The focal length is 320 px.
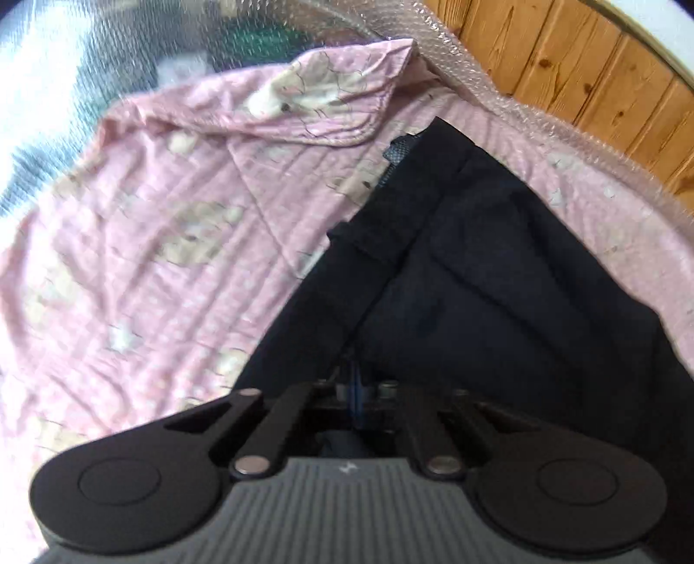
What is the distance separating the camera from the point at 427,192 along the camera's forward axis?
230 millimetres

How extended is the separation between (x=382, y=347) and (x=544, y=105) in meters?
0.40

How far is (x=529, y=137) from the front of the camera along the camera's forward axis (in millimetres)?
330

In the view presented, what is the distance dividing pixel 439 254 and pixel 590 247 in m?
0.20

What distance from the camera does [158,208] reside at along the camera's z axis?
21.5 cm

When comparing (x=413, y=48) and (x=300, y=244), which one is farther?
(x=413, y=48)

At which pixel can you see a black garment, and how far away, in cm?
[486,277], 20.7 cm

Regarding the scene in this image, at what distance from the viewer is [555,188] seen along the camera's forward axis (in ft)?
0.97

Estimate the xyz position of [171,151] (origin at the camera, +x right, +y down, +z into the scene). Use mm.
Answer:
(-164, -129, 242)

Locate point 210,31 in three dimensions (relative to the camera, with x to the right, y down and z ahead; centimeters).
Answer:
(-18.6, -34.7, 29.3)

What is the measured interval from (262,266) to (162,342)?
82 mm

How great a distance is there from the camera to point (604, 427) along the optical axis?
0.546ft

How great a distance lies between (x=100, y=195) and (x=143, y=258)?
0.326ft

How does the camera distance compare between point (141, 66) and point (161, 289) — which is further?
point (141, 66)

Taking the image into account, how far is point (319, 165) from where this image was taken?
0.842 ft

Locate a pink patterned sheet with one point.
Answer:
(143, 269)

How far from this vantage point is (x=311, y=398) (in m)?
0.10

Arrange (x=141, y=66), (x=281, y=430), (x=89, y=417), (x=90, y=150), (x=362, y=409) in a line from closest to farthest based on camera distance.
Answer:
(x=281, y=430) → (x=362, y=409) → (x=89, y=417) → (x=90, y=150) → (x=141, y=66)

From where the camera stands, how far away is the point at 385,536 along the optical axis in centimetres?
4.0
